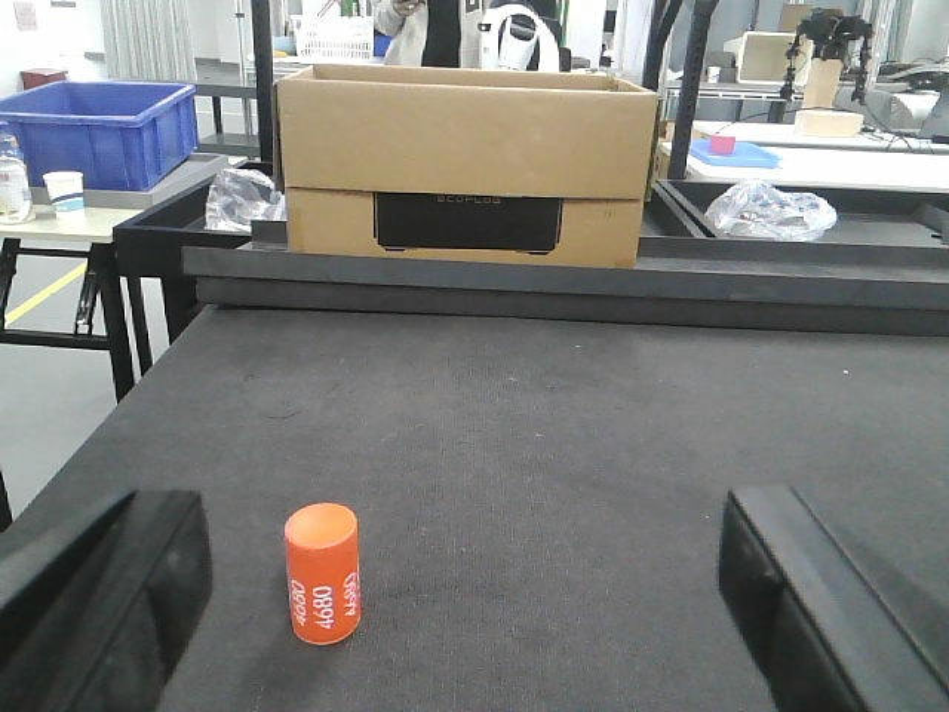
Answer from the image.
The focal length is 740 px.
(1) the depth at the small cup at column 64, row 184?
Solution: 1437mm.
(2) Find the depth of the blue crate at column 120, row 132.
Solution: 1499mm.
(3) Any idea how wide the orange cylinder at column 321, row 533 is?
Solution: 43mm.
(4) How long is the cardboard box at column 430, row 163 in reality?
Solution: 459mm.
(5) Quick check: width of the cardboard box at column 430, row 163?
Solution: 266mm.
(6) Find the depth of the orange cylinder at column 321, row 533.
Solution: 462mm.
